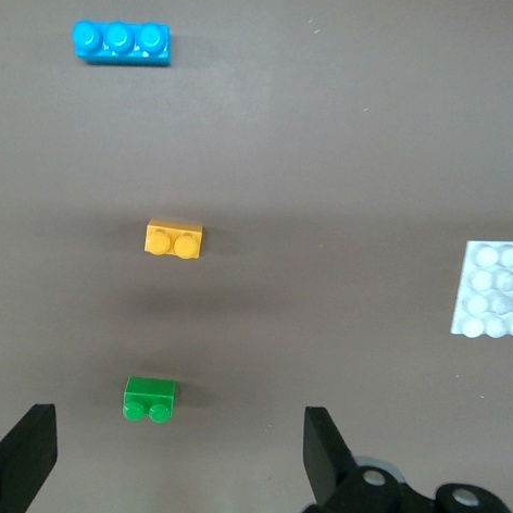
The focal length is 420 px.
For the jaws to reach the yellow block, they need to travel 3.0 cm to the left, 5.5 cm up and 32.1 cm forward.
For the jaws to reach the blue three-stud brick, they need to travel 9.6 cm to the left, 25.3 cm up and 27.7 cm forward.
